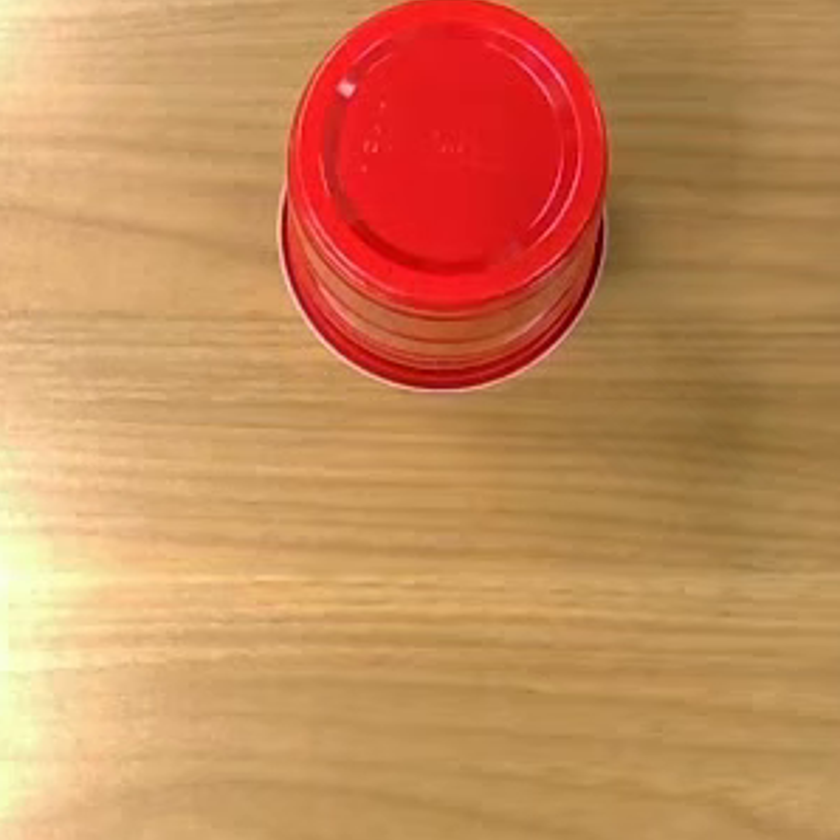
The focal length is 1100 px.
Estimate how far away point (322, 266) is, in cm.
22.9
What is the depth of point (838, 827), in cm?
30.7
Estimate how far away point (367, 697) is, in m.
0.314
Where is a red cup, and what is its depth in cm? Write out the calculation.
Position in the image: (449, 145)
Endpoints: (285, 184), (600, 202)
Apparent span = √((600 − 285)² + (202 − 184)²) = 316 px
True span ≈ 6.1 cm
Distance from the camera = focal length × true span / apparent span = 1100 × 6.1 / 316 = 21.2 cm
